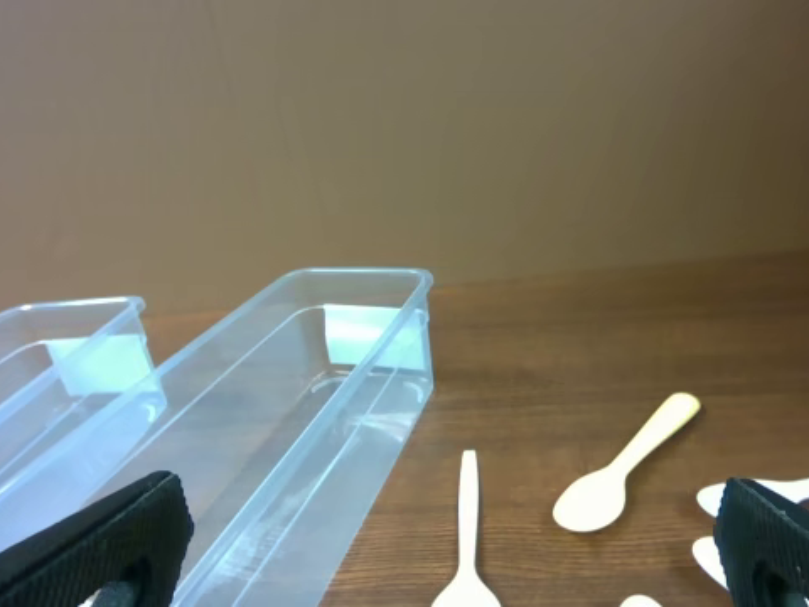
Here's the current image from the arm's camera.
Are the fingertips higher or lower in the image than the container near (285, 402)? lower
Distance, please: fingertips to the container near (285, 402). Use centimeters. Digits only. 36.9
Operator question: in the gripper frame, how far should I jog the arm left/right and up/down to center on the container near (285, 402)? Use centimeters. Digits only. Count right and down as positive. -13.5, 18.3
